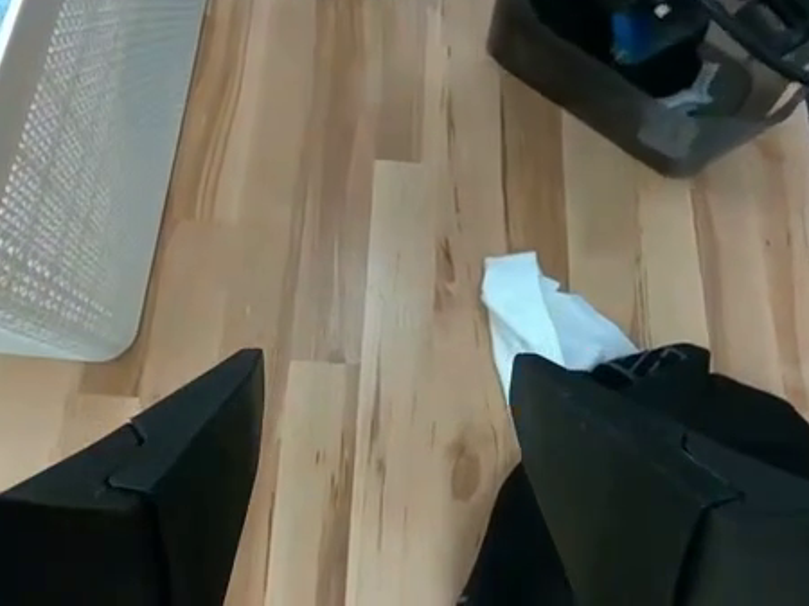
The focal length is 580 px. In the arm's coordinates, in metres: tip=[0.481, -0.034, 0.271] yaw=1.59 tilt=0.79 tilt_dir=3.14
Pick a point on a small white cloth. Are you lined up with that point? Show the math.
Small white cloth: pixel (547, 324)
Where the gripper would land if lowered straight down: (346, 508)
Offset right in the image ≈ 0.119 m
Offset up in the image ≈ 0.100 m
Image right, in the arm's axes = (cos(yaw), sin(yaw)) = (cos(1.59), sin(1.59)) = (-0.019, 1.000)
Image up, in the arm's axes = (-sin(yaw), cos(yaw)) = (-1.000, -0.019)
Move = offset right × image right + offset up × image up = 0.119 × (-0.019, 1.000) + 0.100 × (-1.000, -0.019) = (-0.102, 0.117) m
Goal = tip + move = (0.481, -0.034) + (-0.102, 0.117) = (0.379, 0.083) m
Length of the move = √((-0.102)² + 0.117²) = 0.155 m
Lined up (within 0.02 m)? 0.155 ≥ 0.02, so no
